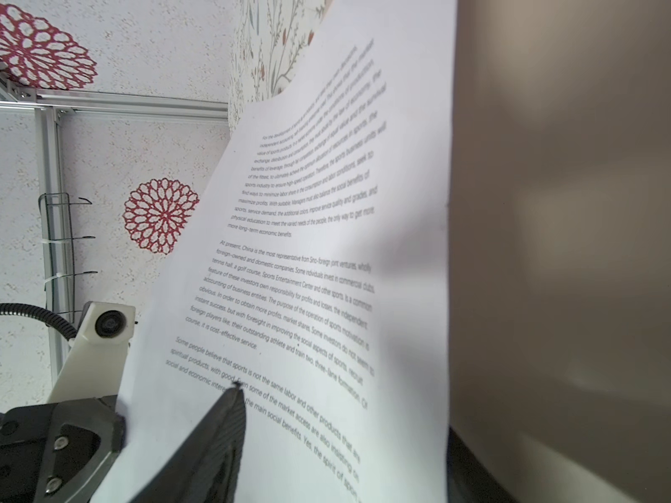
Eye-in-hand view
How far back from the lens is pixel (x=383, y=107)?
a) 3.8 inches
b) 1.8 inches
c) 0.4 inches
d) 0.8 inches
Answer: a
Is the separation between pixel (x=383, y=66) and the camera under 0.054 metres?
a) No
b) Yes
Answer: a
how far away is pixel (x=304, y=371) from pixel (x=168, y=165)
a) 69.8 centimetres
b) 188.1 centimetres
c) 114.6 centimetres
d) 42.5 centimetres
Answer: a
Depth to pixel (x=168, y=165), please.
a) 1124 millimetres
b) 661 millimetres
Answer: b
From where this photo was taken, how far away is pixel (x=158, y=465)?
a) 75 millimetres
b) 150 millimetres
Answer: b
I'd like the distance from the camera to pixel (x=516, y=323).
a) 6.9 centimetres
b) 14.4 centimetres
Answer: a
